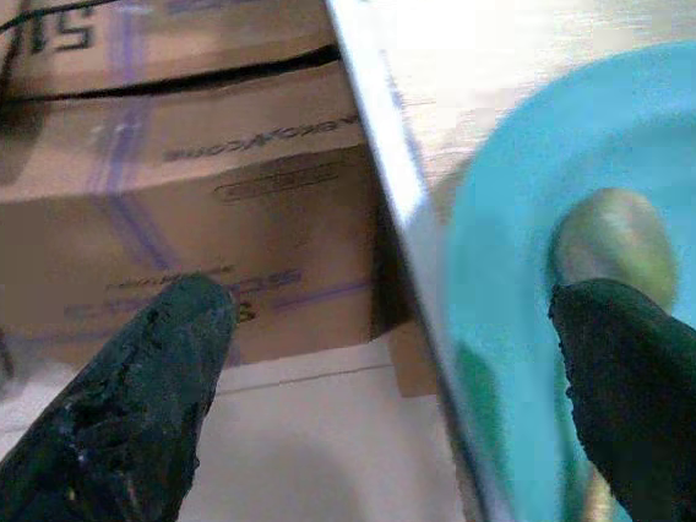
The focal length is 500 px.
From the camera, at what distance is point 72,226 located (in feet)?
1.624

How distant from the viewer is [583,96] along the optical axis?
0.165 meters

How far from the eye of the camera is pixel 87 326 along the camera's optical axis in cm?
67.6

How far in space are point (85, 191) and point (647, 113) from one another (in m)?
0.455

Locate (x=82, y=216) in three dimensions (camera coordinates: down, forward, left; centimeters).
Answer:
(-4.3, 48.5, 25.7)

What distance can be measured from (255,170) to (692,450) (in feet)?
1.441

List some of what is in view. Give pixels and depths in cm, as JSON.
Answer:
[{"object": "dull gold bowl", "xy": [618, 243], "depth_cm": 15.2}]

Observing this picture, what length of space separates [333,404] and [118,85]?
0.562 meters

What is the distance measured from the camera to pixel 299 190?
0.494 meters

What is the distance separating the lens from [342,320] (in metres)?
0.784

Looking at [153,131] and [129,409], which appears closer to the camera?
[129,409]

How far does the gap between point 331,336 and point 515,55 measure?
63.4 centimetres

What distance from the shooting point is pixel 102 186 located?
1.527 feet

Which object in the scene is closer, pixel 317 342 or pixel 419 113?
pixel 419 113

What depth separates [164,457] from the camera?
0.230 feet

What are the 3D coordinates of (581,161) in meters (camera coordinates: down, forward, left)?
(-0.034, 0.166, -0.079)

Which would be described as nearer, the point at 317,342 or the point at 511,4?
the point at 511,4

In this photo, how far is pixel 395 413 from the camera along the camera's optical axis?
81.8 centimetres
